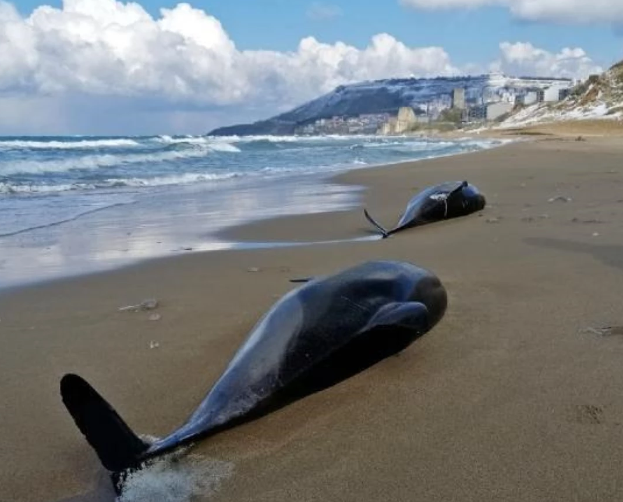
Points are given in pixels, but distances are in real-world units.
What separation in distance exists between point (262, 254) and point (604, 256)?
2830 millimetres

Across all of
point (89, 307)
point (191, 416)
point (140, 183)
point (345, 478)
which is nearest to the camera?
point (345, 478)

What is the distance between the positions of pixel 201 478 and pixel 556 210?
620cm

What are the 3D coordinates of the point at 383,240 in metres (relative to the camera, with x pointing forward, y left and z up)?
(6.18, -0.70, 0.10)

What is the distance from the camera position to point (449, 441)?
6.83ft

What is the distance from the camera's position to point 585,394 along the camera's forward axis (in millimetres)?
2312

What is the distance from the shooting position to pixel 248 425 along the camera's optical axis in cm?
231

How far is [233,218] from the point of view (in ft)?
30.0

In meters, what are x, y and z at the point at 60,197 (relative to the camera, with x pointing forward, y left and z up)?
(13.47, 5.35, 1.15)

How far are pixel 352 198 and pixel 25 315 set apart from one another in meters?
7.45

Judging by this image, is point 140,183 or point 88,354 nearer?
point 88,354

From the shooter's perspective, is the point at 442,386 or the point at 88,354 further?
the point at 88,354

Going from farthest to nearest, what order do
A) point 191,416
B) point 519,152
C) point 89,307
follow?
1. point 519,152
2. point 89,307
3. point 191,416

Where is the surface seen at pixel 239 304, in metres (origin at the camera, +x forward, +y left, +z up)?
(3.93, 0.45, -0.33)

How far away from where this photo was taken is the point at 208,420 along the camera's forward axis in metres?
2.23

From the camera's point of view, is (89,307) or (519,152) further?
(519,152)

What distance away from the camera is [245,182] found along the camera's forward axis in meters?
16.3

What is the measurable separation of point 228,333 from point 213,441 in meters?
1.16

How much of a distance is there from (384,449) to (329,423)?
28 centimetres

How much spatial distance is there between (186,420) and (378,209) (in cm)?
709

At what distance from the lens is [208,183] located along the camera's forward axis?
16.8 metres

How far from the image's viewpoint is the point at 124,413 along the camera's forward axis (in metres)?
2.51

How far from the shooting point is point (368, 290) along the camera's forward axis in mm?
2798
